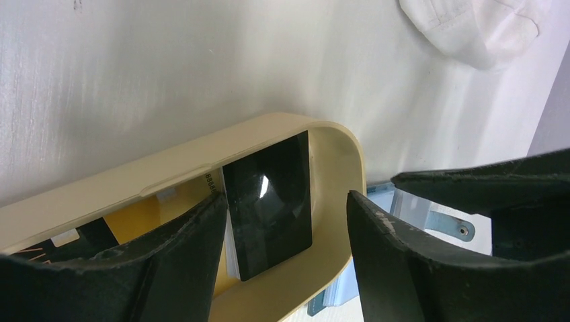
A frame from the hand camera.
Input: Scanning upward from the bottom edge of the image, which of the white cloth mound @ (x=466, y=27) or the black card @ (x=266, y=178) do you hit last?
Output: the white cloth mound
Input: Would lifting the white cloth mound @ (x=466, y=27) straight up in the picture leave it on the left side of the image?
Output: no
Input: Putting the black card @ (x=266, y=178) and the white cloth mound @ (x=466, y=27) in a lunchbox without changing their sideways order in the image, on which side does the black card @ (x=266, y=178) end up: left or right?
Output: left
Input: If the photo is revealed on screen with a downward wipe, which of the black card @ (x=266, y=178) or the white cloth mound @ (x=466, y=27) shows up first?
Output: the white cloth mound
